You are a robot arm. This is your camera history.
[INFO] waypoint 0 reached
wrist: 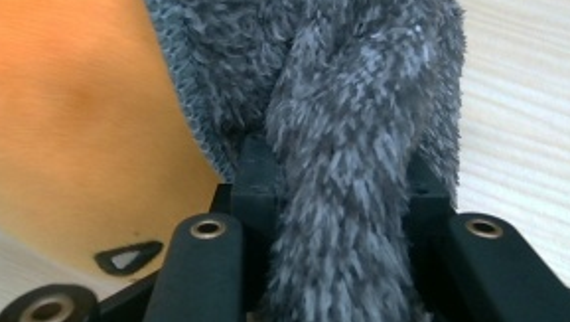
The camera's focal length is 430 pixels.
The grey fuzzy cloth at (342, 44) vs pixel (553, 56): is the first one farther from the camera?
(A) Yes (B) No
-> B
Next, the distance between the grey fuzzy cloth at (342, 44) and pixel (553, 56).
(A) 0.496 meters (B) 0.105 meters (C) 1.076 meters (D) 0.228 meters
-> D
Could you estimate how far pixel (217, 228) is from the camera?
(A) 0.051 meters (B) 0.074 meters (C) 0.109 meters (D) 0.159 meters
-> B
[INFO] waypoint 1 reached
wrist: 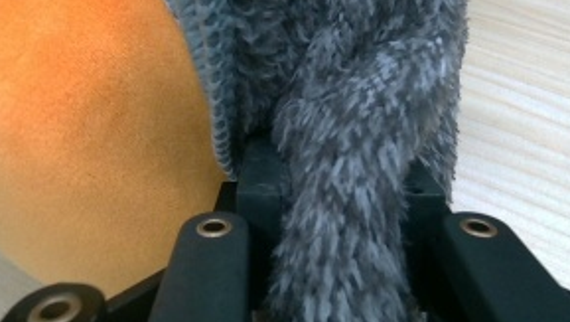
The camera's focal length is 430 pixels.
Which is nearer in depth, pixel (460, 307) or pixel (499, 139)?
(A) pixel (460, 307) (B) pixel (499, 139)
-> A
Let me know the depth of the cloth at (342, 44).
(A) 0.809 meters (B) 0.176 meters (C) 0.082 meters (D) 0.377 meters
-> C
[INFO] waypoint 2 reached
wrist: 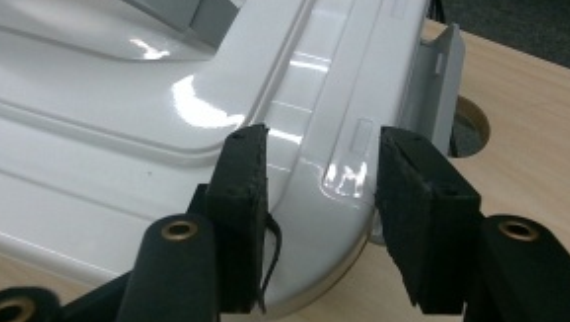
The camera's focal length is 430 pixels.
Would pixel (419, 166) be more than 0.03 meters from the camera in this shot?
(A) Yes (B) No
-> A
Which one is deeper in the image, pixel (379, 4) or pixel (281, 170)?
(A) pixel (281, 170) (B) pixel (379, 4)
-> B
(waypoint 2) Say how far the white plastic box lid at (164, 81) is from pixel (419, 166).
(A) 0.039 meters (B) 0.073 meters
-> B
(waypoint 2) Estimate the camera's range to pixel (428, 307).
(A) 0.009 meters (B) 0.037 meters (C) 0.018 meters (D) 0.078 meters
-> D
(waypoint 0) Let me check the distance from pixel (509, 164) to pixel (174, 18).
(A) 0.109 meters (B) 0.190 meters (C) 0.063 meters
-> B
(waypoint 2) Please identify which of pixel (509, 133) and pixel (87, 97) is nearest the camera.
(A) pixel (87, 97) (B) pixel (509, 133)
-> A
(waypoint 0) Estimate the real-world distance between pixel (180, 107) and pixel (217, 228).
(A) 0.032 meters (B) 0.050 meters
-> A
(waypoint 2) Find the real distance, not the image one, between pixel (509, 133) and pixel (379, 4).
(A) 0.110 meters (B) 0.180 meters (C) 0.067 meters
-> B
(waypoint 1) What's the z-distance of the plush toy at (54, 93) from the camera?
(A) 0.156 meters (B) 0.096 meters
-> B
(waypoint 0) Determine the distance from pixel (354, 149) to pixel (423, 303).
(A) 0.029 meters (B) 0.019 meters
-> A
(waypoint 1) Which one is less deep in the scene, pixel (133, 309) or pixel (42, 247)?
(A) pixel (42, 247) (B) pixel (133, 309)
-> B
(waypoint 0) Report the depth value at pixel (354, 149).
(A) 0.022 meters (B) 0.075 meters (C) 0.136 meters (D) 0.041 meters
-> B
